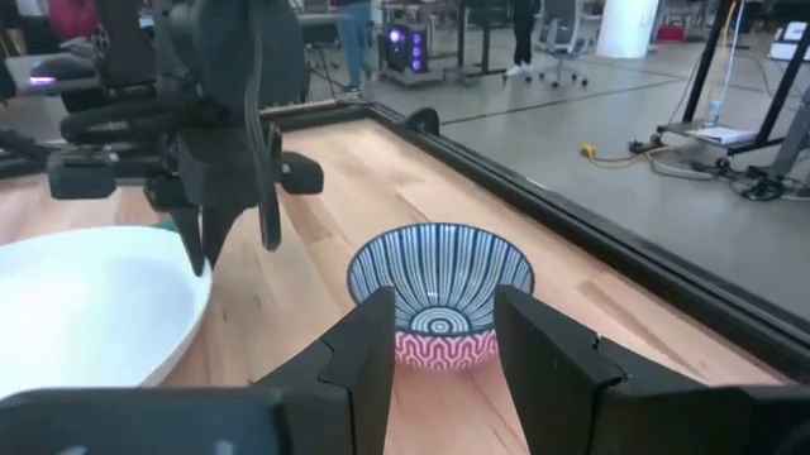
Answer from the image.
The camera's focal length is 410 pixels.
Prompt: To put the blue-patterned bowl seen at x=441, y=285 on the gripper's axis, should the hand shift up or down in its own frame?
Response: The gripper should go down.

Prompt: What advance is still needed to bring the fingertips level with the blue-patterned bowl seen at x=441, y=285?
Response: About 18.1 centimetres, forward only.

